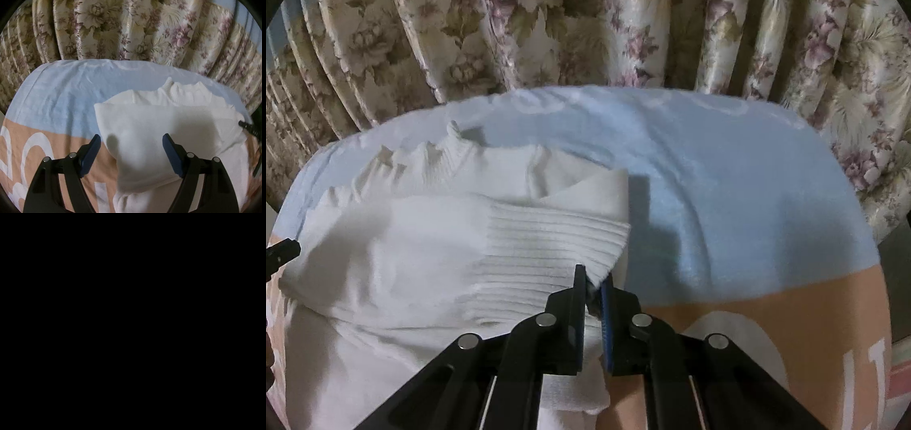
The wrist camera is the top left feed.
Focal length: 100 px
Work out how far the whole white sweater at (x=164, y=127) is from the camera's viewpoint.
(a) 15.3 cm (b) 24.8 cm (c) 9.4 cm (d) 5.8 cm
a
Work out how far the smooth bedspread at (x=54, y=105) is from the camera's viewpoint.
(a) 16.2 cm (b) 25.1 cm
a
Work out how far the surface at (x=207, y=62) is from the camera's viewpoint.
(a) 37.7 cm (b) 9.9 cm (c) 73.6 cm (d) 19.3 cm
a
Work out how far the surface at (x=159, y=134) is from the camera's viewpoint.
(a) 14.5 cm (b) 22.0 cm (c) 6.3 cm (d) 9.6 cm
a
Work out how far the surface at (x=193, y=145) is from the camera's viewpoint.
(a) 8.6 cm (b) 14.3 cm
b
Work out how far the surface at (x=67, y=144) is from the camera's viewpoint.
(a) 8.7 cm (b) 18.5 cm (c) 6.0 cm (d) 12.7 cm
d
